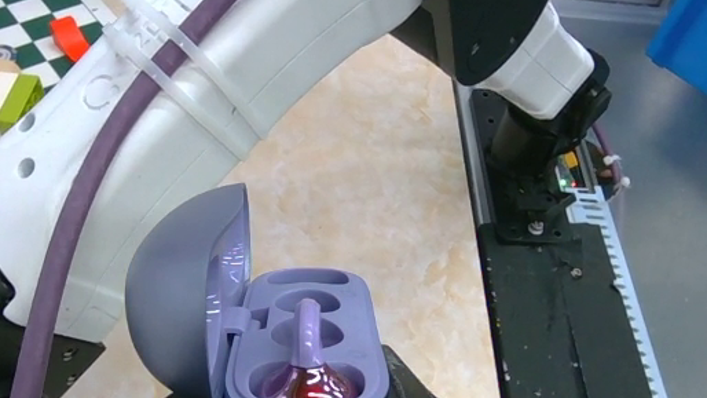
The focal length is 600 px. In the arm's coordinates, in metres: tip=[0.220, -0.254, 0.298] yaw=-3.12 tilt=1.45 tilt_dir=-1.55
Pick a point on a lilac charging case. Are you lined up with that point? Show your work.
Lilac charging case: pixel (209, 317)
Spot straight below the gripper: (306, 359)
Error right in the picture ≈ -0.017 m
Error up in the picture ≈ -0.018 m, after correcting for the viewing angle (in raw pixels, the point is above the landing spot)
Picture right, in the arm's axes = (cos(yaw), sin(yaw)) = (cos(-3.12), sin(-3.12)) = (-1.000, -0.022)
Picture up, in the arm's axes = (-sin(yaw), cos(yaw)) = (0.022, -1.000)
Move = error right × picture right + error up × picture up = -0.017 × (-1.000, -0.022) + (-0.018) × (0.022, -1.000) = (0.017, 0.018) m
New position = tip + move = (0.220, -0.254) + (0.017, 0.018) = (0.237, -0.236) m
Distance to move = √(0.017² + 0.018²) = 0.025 m
Lined up (within 0.02 m)? 0.025 ≥ 0.02, so no
